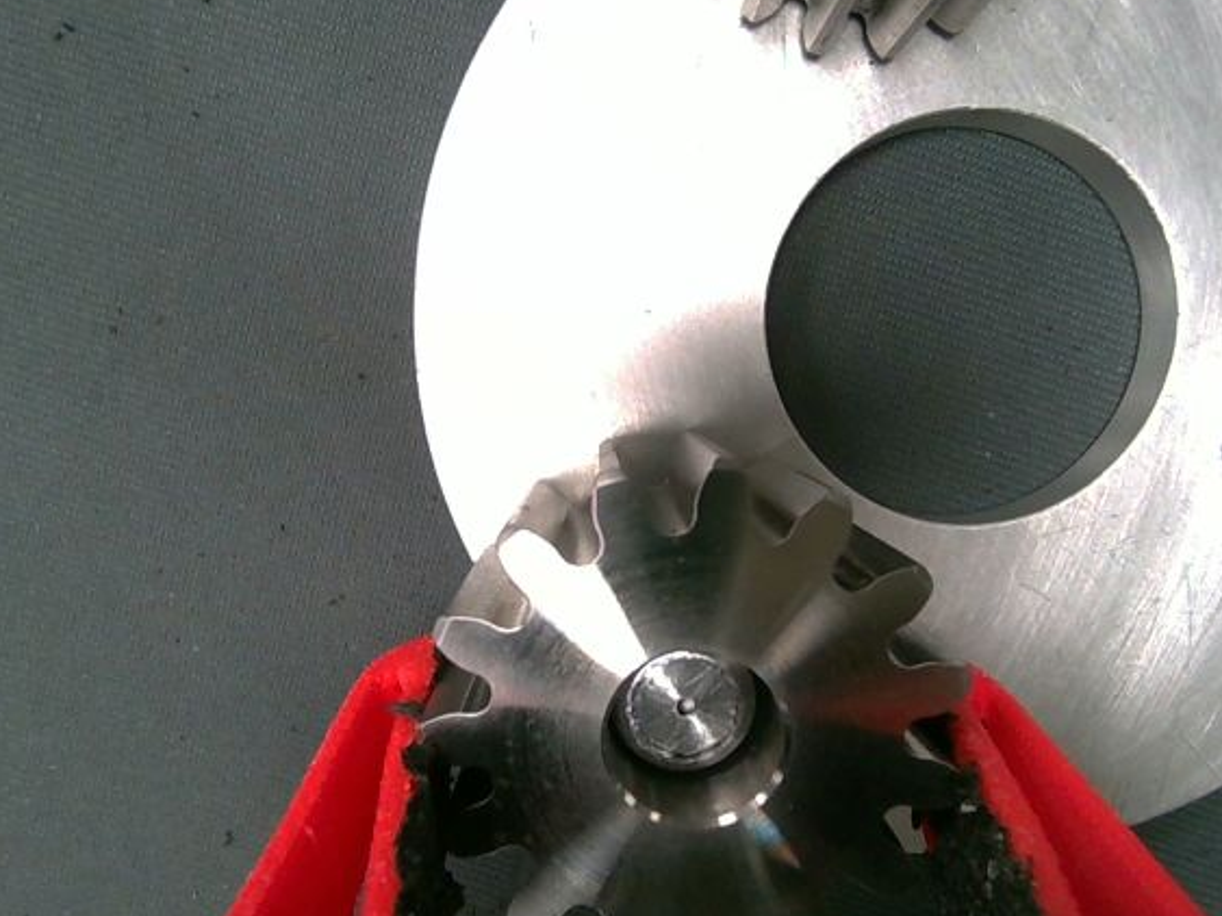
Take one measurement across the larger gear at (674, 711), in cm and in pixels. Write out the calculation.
Real span ≈ 4.9 cm
Opposite edges: (480, 559), (894, 883)
Apparent span = √((894 − 480)² + (883 − 559)²) = 526 px
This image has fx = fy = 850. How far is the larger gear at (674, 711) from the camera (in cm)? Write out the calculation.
Distance = focal length × real span / apparent span = 850 × 4.9 / 526 = 7.9 cm
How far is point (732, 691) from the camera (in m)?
0.077
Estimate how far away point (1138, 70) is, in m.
0.102
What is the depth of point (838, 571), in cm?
7.6
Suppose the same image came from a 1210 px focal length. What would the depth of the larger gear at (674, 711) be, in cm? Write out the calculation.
Distance = focal length × real span / apparent span = 1210 × 4.9 / 526 = 11.3 cm
